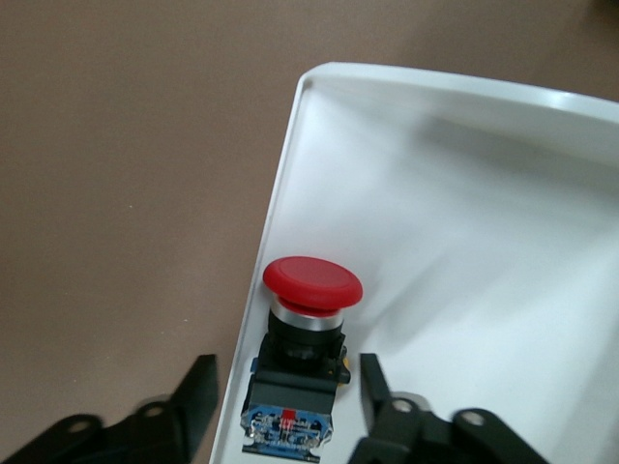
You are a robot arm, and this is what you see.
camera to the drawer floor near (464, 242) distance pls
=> About 0.182 meters.
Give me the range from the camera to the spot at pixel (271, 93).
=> About 0.289 meters.
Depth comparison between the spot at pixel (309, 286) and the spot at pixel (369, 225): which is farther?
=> The spot at pixel (369, 225).
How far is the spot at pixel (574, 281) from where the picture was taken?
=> About 0.198 meters.
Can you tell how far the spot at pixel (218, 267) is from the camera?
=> About 0.323 meters.
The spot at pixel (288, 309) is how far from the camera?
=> About 0.144 meters.
